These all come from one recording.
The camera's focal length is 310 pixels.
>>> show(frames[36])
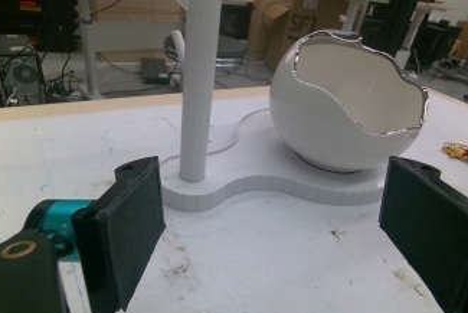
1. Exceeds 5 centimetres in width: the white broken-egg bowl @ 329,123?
yes
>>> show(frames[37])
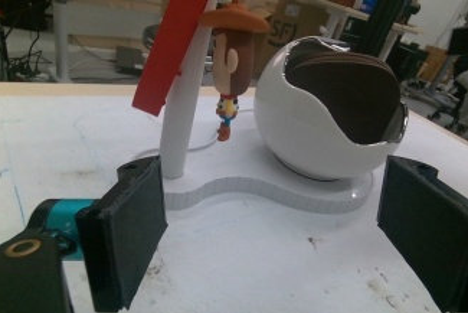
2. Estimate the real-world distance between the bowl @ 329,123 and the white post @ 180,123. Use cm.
10.4 centimetres
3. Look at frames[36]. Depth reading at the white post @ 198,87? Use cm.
20.0 centimetres
